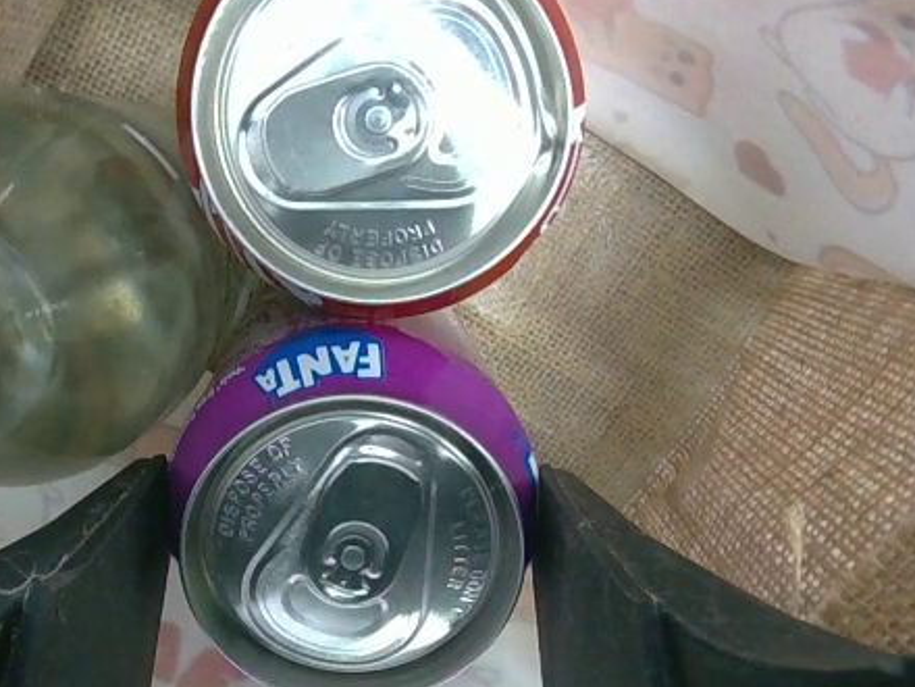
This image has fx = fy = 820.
(1) Tell me how far the end effector's fingertips are from the purple Fanta can located at (x=354, y=471).
Solution: Close to 2.8 cm.
(2) Robot, how far are your fingertips from the red Coca-Cola can located at (x=383, y=80)?
Solution: Something like 7.1 cm.
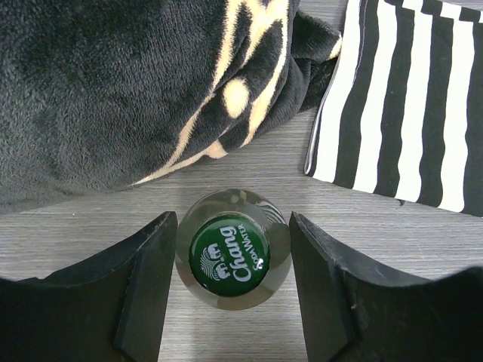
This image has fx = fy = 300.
(3) Tell me how far the end effector's fingertips are from the striped cloth located at (x=398, y=131).
Solution: Close to 20.0 cm.
(4) Robot, how far are your fingertips from the green-capped Chang bottle located at (x=234, y=260)?
Solution: Something like 3.7 cm.
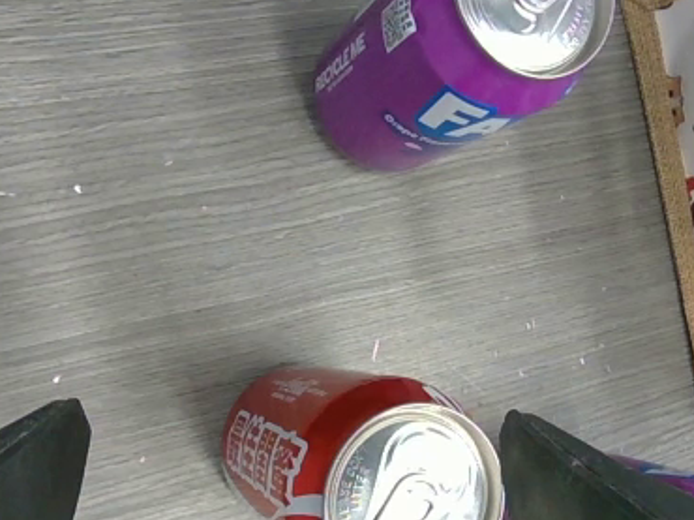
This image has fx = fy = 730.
(5) Tell me how far the end effector's fingertips are from the purple can located at (x=482, y=30).
Solution: Close to 13.0 cm.
(6) Robot, how far are your fingertips from the red can located at (x=370, y=474)?
Solution: Something like 5.0 cm.
